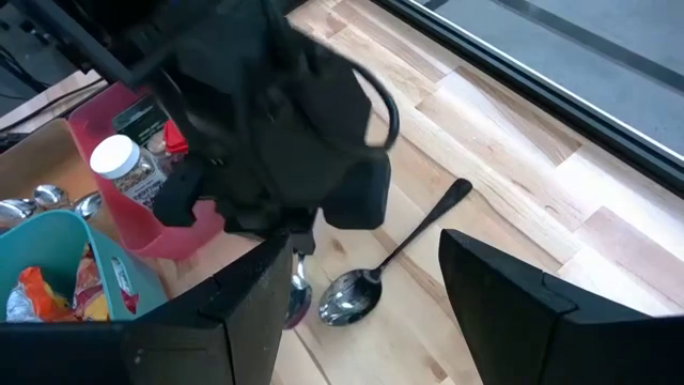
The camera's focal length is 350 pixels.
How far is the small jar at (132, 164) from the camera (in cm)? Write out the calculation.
Real size ≈ 4.7 cm
Edges: (116, 187), (144, 149)
Size in the image = √((144 − 116)² + (187 − 149)²) = 47 px
Distance = focal length × real size ÷ size in the image = 350 × 4.7 ÷ 47 = 35.0 cm
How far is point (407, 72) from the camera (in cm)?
46.1
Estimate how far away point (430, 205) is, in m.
0.371
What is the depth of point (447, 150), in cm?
39.6
